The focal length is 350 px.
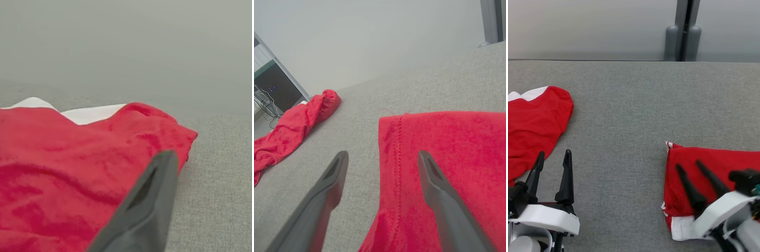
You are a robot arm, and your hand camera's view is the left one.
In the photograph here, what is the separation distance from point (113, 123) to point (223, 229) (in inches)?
5.27

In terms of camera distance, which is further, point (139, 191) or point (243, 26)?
point (243, 26)

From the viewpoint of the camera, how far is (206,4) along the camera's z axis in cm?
65.0

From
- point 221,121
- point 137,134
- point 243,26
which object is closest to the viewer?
point 137,134

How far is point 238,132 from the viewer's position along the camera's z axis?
36.8 cm

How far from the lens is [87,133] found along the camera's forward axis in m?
0.268

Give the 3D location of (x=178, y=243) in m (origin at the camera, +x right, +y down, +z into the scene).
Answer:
(0.033, 0.076, 0.229)

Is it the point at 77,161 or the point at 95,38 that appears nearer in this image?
the point at 77,161

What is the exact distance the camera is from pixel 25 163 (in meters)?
0.241

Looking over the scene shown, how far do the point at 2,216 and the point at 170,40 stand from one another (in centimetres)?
54.4

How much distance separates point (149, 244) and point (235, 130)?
1.018 feet

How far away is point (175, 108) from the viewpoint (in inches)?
16.40

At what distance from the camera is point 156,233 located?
0.270 feet

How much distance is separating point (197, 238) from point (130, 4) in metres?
0.554

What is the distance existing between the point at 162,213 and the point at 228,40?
64.2 centimetres

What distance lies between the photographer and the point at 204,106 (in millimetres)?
760

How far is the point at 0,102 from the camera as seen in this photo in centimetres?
41.8

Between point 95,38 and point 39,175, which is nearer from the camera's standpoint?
point 39,175

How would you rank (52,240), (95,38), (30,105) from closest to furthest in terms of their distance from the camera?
(52,240)
(30,105)
(95,38)

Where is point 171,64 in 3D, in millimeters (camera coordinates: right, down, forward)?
(90, -125, 730)

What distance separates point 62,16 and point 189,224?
1.949 feet

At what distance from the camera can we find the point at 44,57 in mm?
802

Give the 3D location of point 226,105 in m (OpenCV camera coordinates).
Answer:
(0.209, -0.045, 0.740)
